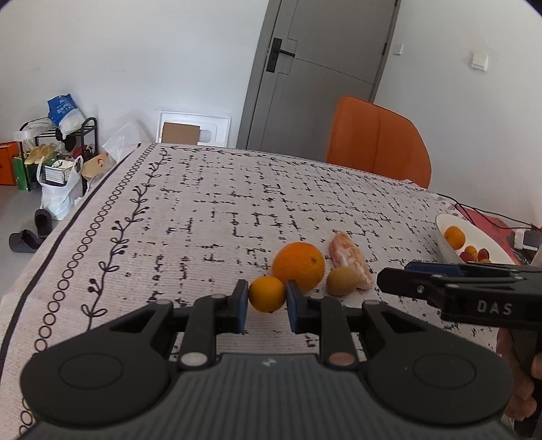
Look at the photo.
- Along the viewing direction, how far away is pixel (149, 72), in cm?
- ~123.8 centimeters
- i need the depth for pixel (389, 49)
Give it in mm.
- ~1314 millimeters
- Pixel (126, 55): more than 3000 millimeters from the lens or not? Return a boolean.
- False
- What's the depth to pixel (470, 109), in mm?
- ~794 millimeters
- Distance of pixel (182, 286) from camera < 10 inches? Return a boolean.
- True
